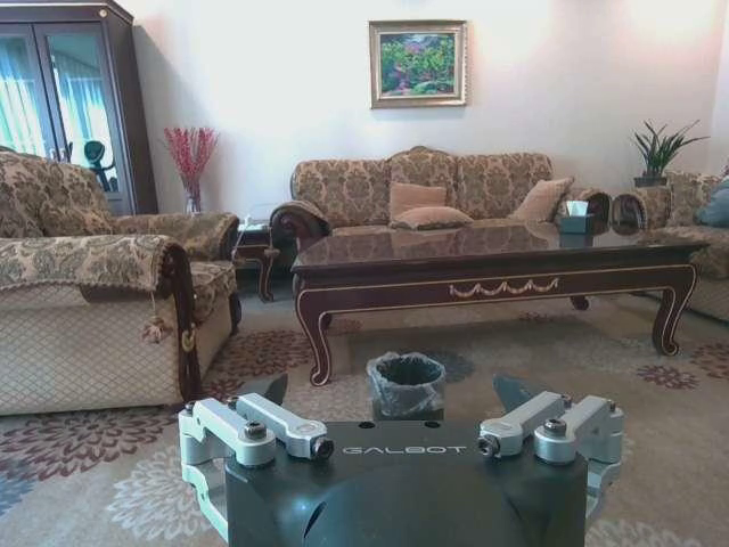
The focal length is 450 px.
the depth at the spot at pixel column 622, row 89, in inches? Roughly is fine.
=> 150 inches.
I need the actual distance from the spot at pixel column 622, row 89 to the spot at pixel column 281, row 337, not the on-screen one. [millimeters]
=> 3558 millimeters.
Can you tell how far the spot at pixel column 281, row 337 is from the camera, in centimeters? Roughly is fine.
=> 244 centimeters.
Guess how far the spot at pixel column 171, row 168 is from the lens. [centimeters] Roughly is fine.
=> 368 centimeters.
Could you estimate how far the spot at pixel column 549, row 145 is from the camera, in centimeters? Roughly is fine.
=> 386 centimeters.
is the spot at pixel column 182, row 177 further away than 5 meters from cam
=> No.
